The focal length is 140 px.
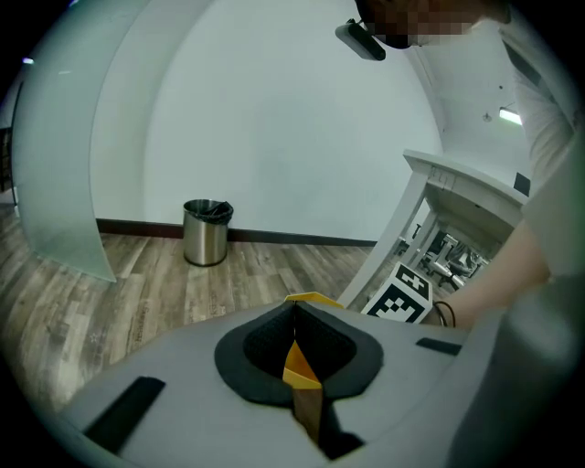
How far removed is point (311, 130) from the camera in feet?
2.555

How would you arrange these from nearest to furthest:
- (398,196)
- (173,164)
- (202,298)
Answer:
(202,298), (173,164), (398,196)

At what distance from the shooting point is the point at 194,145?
21.78 inches

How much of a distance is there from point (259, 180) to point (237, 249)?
1.522ft

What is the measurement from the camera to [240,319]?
0.073 meters

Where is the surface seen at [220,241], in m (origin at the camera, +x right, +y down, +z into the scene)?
(-0.370, 0.044, 0.652)

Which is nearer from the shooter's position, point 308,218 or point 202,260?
point 202,260

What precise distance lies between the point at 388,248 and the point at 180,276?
2.771 ft

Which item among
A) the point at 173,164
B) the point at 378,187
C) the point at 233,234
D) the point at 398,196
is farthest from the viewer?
the point at 398,196

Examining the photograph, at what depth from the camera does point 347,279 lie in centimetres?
98.5

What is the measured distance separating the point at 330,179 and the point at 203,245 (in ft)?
3.226

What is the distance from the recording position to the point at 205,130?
54.0 centimetres

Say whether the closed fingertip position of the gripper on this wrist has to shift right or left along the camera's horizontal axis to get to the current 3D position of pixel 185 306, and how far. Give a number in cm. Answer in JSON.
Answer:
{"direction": "left", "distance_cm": 43.3}

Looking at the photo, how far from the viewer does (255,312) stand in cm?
8.4

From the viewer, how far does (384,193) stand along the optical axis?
1.461m

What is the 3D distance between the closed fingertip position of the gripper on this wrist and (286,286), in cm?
66.5

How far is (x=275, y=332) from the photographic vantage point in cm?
7.8

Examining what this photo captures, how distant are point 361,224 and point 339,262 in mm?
654

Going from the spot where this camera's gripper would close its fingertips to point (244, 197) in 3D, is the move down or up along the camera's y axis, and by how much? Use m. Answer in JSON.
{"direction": "up", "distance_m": 0.275}

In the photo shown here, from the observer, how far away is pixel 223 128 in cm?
57.7

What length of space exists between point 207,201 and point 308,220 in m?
0.769

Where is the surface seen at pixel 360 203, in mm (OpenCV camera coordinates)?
(702, -313, 1345)

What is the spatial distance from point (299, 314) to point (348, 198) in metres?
1.308

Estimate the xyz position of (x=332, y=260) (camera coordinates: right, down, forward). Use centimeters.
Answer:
(34.1, 23.8, 117.8)

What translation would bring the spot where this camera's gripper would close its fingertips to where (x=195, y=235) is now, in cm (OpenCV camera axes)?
(-46.3, -4.3, 44.9)

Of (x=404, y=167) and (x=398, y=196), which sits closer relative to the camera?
(x=404, y=167)
